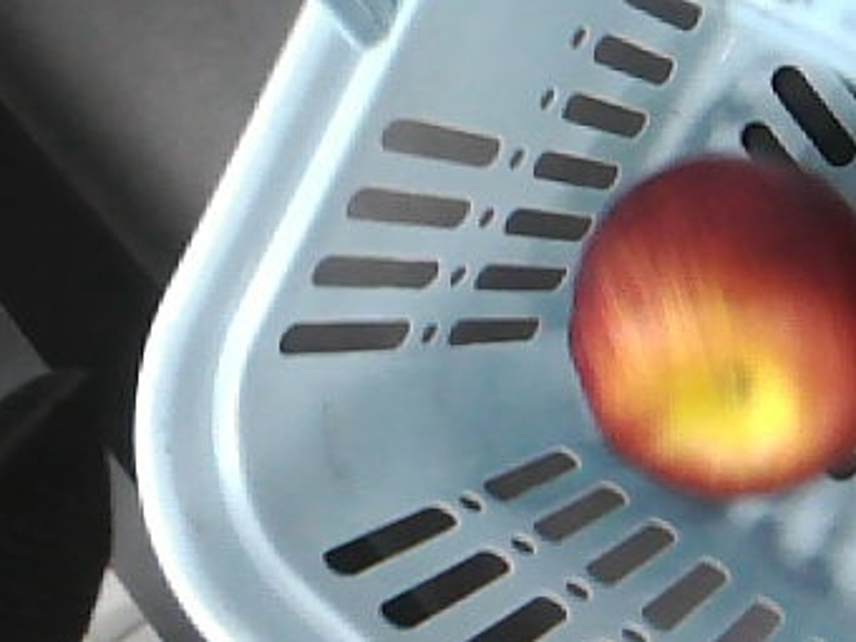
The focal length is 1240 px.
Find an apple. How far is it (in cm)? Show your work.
Position in the image: (738, 303)
Edge pixels: (672, 166), (798, 482)
Size in pixels = √((798 - 672)² + (482 - 166)²) = 340 px
Actual size ≈ 7.6 cm
Distance from the camera = focal length · actual size / size in pixels = 1240 · 7.6 / 340 = 27.7 cm
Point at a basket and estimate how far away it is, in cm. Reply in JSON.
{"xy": [401, 529], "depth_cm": 27.8}
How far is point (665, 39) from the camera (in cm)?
32.4
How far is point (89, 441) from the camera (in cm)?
11.3
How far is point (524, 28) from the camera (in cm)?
27.1
